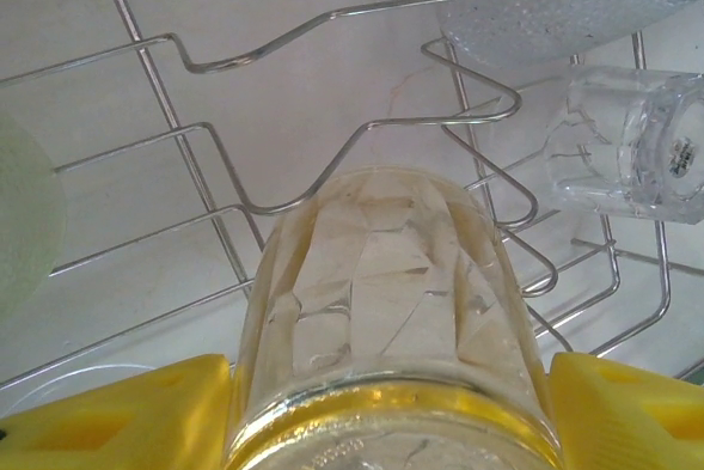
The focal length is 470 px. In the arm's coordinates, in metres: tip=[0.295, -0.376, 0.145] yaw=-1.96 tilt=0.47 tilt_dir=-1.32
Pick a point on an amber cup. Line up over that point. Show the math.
Amber cup: pixel (383, 311)
Spot straight below the gripper: (390, 377)
Offset right in the picture: about -0.004 m
Offset up in the picture: about 0.017 m
Picture right, in the arm's axes = (cos(yaw), sin(yaw)) = (cos(-1.96), sin(-1.96)) = (-0.379, -0.925)
Picture up, in the arm's axes = (-sin(yaw), cos(yaw)) = (0.925, -0.379)
Move = offset right * picture right + offset up * picture up = -0.004 * (-0.379, -0.925) + 0.017 * (0.925, -0.379) = (0.017, -0.003) m
Target = tip + move = (0.295, -0.376) + (0.017, -0.003) = (0.312, -0.379) m
Length of the move = sqrt(0.017^2 + (-0.003)^2) = 0.017 m
Lined up already (within 0.02 m)? 0.017 < 0.02, so yes
